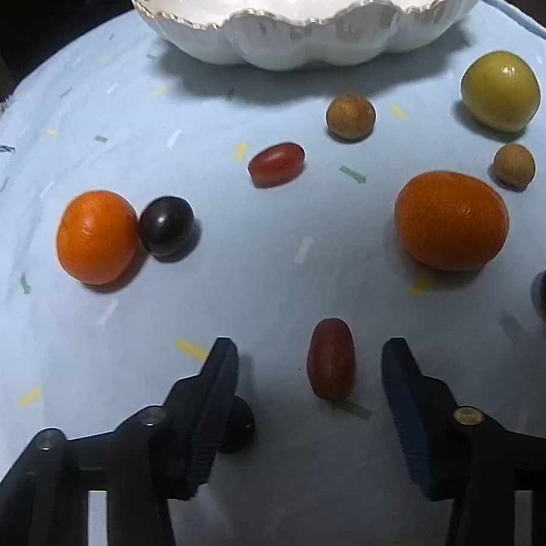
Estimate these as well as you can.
Relative to the light blue cloth near 315,525, the red oval fruit near 275,164 in camera depth is farther.
the on-screen vertical direction for getting the light blue cloth near 315,525 to the red oval fruit near 275,164 is up
